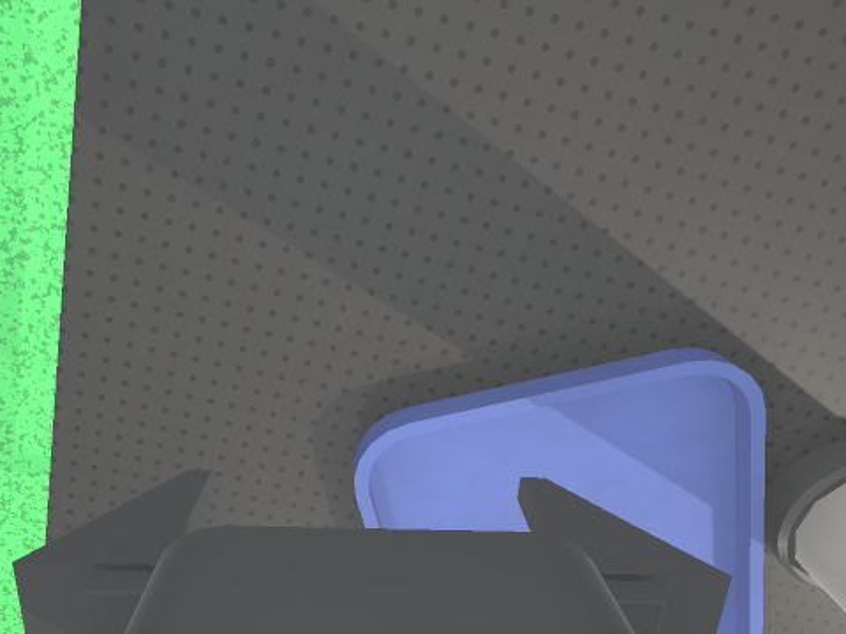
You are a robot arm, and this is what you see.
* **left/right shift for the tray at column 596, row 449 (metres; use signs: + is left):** -0.129
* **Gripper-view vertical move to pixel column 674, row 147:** up
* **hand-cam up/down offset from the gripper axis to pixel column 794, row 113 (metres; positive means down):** -0.106
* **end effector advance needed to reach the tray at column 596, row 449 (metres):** 0.130
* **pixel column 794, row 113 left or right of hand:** right
